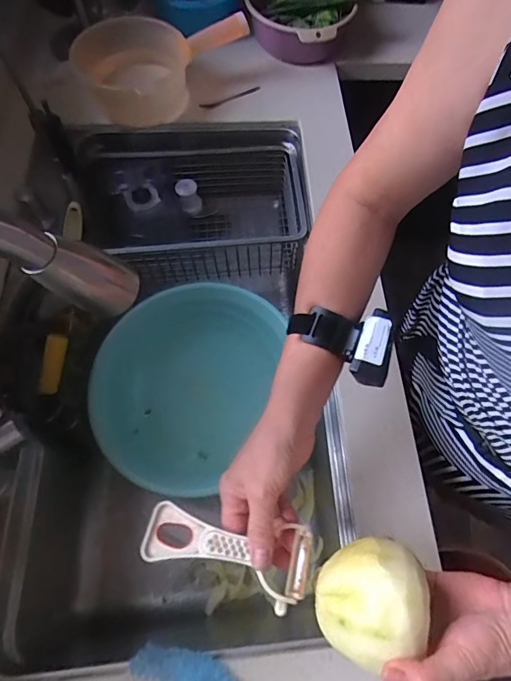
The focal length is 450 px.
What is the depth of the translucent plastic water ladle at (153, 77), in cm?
79.7
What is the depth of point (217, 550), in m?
0.382
